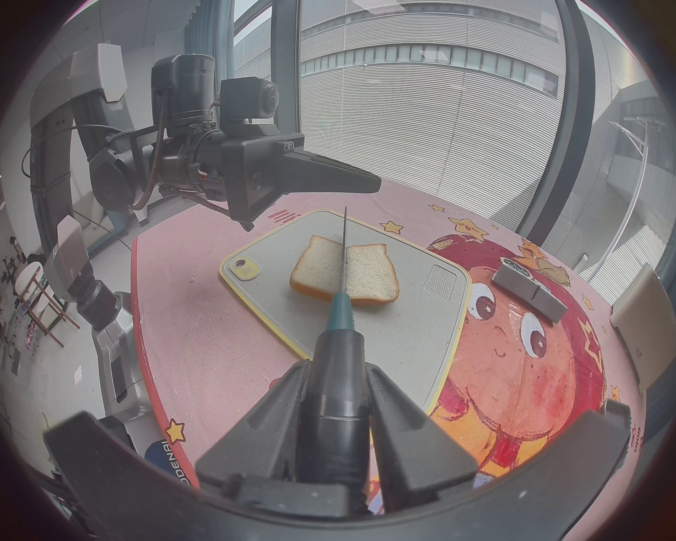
How far into the scene is pixel [417, 396], counting from the camera (mm)?
=> 110 millimeters
What is the distance between the camera and pixel [477, 167] (mm)?
=> 535 millimeters
Straight-line distance, pixel [281, 361] to pixel [477, 167] (mm)?
=> 845 millimeters
Which sits further from the lens, pixel [235, 295] or pixel [281, 361]?
=> Pixel [235, 295]
Checking: how far is pixel [260, 259] from my camera right now (mm)?
=> 205 millimeters
Estimate how far from the lens pixel [204, 339] is. (Unit: mm)
=> 135 millimeters
I'd like to know the distance between pixel [260, 259] and pixel [204, 339]. (Unit: mm)
=> 106 millimeters
Looking at this photo, what's the depth of pixel [269, 377] (mm)?
=> 120 millimeters
